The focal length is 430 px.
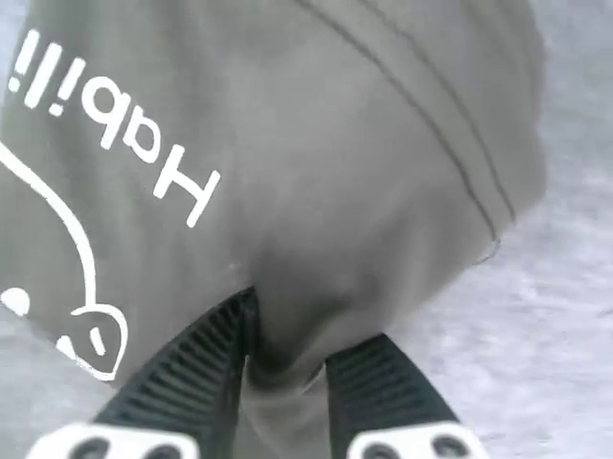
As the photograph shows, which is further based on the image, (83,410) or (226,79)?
(83,410)

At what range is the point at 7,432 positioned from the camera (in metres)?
0.20

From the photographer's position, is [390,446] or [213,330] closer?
[390,446]

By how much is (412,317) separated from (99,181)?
0.436ft

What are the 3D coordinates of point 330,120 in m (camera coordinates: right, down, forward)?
(0.005, -0.035, 0.135)

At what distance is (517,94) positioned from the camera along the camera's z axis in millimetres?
140

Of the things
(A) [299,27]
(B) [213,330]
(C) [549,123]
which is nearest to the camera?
(B) [213,330]

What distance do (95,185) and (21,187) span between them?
0.082 ft

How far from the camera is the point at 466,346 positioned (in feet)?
0.63

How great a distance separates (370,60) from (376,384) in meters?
0.09

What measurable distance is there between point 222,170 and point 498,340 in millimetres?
139

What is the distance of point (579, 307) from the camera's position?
0.19 meters

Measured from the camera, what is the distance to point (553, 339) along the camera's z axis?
193mm

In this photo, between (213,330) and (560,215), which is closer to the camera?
(213,330)

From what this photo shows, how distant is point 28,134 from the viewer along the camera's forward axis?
14.1 cm

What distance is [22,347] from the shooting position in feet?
0.60

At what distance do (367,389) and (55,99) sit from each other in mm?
130

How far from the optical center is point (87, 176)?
147 mm

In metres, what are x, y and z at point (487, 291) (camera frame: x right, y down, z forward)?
(0.072, 0.026, 0.181)

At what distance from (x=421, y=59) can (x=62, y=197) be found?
127mm

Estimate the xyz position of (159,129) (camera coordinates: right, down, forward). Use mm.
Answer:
(-52, -33, 144)

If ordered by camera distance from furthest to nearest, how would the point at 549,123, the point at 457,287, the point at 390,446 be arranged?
1. the point at 457,287
2. the point at 549,123
3. the point at 390,446

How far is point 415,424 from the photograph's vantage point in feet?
0.27
